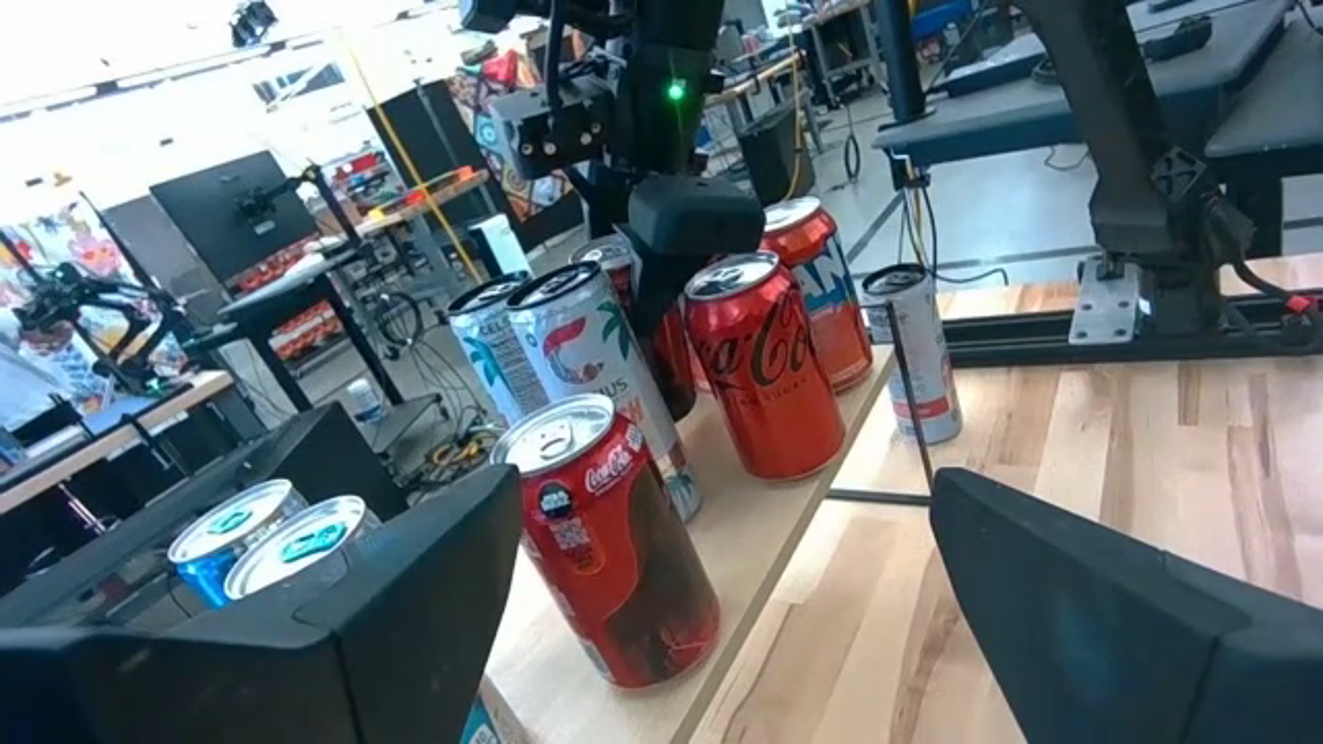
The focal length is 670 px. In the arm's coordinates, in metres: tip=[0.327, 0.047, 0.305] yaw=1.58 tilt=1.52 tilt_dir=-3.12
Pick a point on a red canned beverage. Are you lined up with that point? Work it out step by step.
Red canned beverage: pixel (608, 546)
Going straight down, the gripper lands: below the image
Offset right in the image ≈ -0.064 m
Offset up in the image ≈ 0.119 m
Image right, in the arm's axes = (cos(yaw), sin(yaw)) = (cos(1.58), sin(1.58)) = (-0.009, 1.000)
Image up, in the arm's axes = (-sin(yaw), cos(yaw)) = (-1.000, -0.009)
Move = offset right · image right + offset up · image up = -0.064 · (-0.009, 1.000) + 0.119 · (-1.000, -0.009) = (-0.118, -0.065) m
Goal = tip + move = (0.327, 0.047) + (-0.118, -0.065) = (0.209, -0.018) m
Distance to move = √((-0.118)² + (-0.065)²) = 0.135 m
Lined up (within 0.02 m)? 0.135 ≥ 0.02, so no
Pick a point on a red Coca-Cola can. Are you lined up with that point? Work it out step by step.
Red Coca-Cola can: pixel (747, 317)
Going straight down, the gripper lands: below the image
Offset right in the image ≈ 0.013 m
Offset up in the image ≈ 0.239 m
Image right, in the arm's axes = (cos(yaw), sin(yaw)) = (cos(1.58), sin(1.58)) = (-0.009, 1.000)
Image up, in the arm's axes = (-sin(yaw), cos(yaw)) = (-1.000, -0.009)
Move = offset right · image right + offset up · image up = 0.013 · (-0.009, 1.000) + 0.239 · (-1.000, -0.009) = (-0.239, 0.011) m
Goal = tip + move = (0.327, 0.047) + (-0.239, 0.011) = (0.088, 0.058) m
Distance to move = √((-0.239)² + 0.011²) = 0.239 m
Lined up (within 0.02 m)? 0.239 ≥ 0.02, so no
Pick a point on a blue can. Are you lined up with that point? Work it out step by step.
Blue can: pixel (232, 528)
Going straight down, the gripper lands: below the image
Offset right in the image ≈ -0.216 m
Offset up in the image ≈ 0.137 m
Image right, in the arm's axes = (cos(yaw), sin(yaw)) = (cos(1.58), sin(1.58)) = (-0.009, 1.000)
Image up, in the arm's axes = (-sin(yaw), cos(yaw)) = (-1.000, -0.009)
Move = offset right · image right + offset up · image up = -0.216 · (-0.009, 1.000) + 0.137 · (-1.000, -0.009) = (-0.135, -0.217) m
Goal = tip + move = (0.327, 0.047) + (-0.135, -0.217) = (0.192, -0.170) m
Distance to move = √((-0.135)² + (-0.217)²) = 0.256 m
Lined up (within 0.02 m)? 0.256 ≥ 0.02, so no
